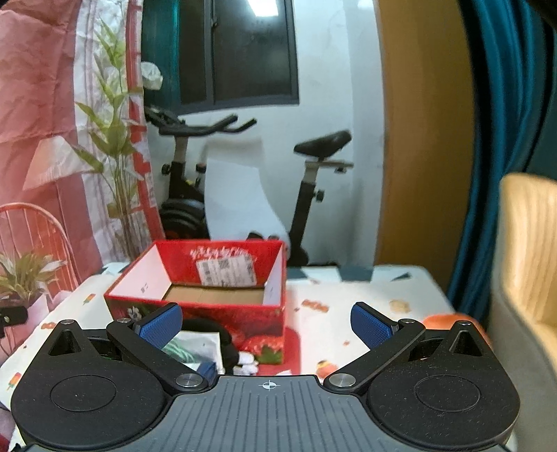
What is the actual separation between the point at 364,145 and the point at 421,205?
39.9 centimetres

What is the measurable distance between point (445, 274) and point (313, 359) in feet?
2.248

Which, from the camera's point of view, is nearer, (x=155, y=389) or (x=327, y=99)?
(x=155, y=389)

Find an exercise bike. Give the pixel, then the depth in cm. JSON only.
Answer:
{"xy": [301, 208], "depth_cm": 107.2}

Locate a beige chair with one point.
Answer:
(529, 278)

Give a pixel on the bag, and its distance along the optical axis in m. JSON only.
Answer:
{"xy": [195, 344], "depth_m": 0.339}

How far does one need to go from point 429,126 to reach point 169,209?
42.49 inches

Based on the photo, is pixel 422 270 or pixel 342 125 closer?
pixel 422 270

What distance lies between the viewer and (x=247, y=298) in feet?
1.822

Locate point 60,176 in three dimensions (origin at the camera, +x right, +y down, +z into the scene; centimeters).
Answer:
(-55.3, -17.8, 51.2)

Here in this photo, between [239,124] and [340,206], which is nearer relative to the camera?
[239,124]

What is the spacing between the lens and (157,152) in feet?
3.553

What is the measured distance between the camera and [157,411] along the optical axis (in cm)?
4.6

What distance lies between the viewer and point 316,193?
105.2 cm

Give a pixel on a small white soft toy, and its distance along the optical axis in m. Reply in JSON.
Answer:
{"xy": [247, 362], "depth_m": 0.364}

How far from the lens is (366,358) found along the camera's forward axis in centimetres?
6.9

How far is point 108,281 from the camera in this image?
2.091 feet

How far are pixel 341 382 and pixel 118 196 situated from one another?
0.920 metres

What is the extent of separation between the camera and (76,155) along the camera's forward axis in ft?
1.848

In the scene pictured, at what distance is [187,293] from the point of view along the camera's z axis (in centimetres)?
57.6

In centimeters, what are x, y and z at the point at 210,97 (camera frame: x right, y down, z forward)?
(-32.5, -82.1, 128.3)
